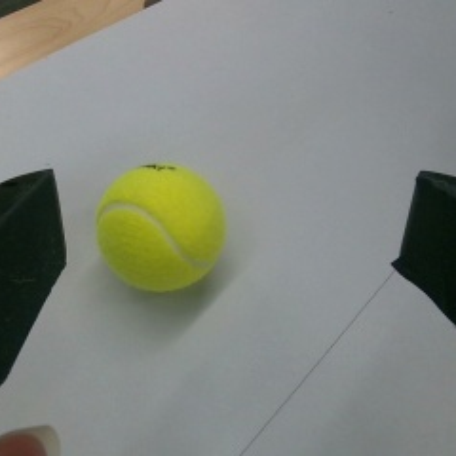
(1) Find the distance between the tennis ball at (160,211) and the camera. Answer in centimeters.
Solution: Looks like 18.7 cm.
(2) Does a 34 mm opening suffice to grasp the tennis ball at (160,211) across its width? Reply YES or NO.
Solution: NO
